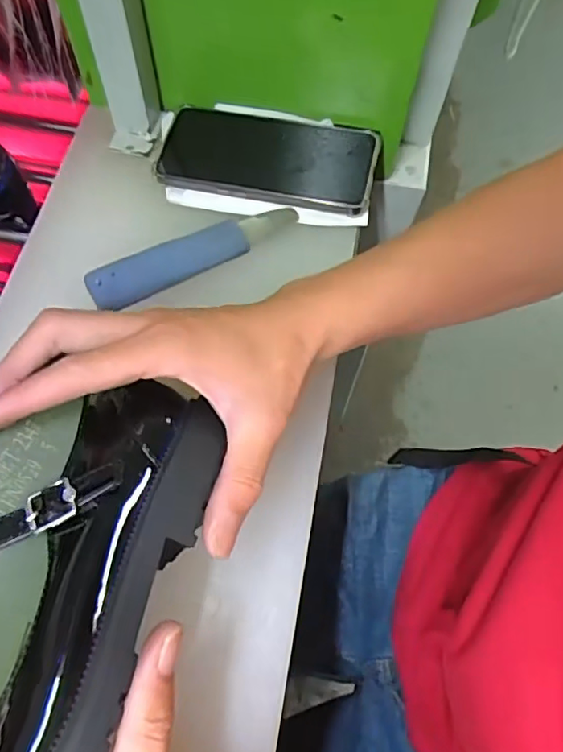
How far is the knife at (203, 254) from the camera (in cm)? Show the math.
Edges: (90, 296), (292, 210)
Actual size across the line of sight ~ 15.4 cm
Size in pixels = sqrt((292 - 90)**2 + (296 - 210)**2) = 220 px
Focal length ~ 580 px
Depth = focal length * actual size / size in pixels = 580 * 15.4 / 220 = 40.6 cm
